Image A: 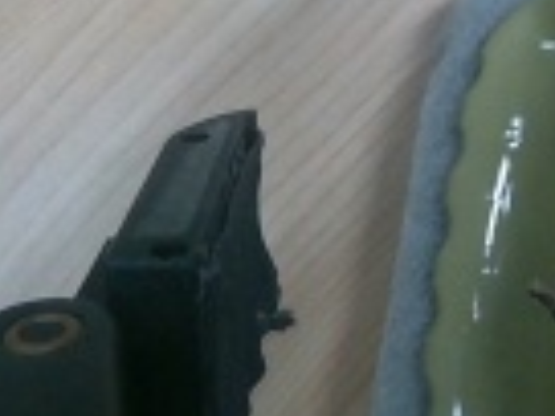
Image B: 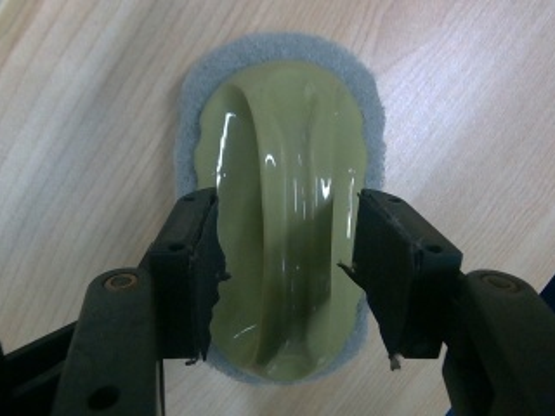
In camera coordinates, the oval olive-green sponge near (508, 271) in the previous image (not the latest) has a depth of 16.6 centimetres.
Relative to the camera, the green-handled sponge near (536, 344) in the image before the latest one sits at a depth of 16.0 centimetres.
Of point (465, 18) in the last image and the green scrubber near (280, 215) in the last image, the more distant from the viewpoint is point (465, 18) in the last image.
